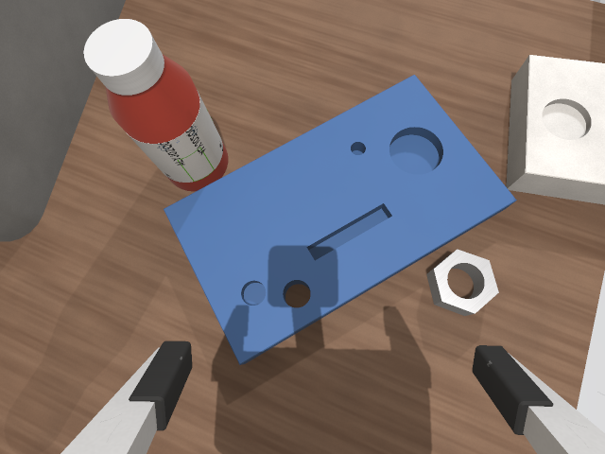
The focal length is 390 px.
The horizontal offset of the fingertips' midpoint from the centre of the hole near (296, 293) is 0.037 metres.
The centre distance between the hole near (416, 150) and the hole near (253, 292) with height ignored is 0.135 metres.
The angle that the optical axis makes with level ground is 72 degrees.
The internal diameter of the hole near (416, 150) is 0.034 metres.
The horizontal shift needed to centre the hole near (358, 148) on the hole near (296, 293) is 0.100 metres.
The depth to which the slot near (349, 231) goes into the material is 0.010 metres.
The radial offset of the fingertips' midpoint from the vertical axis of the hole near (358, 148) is 0.126 metres.
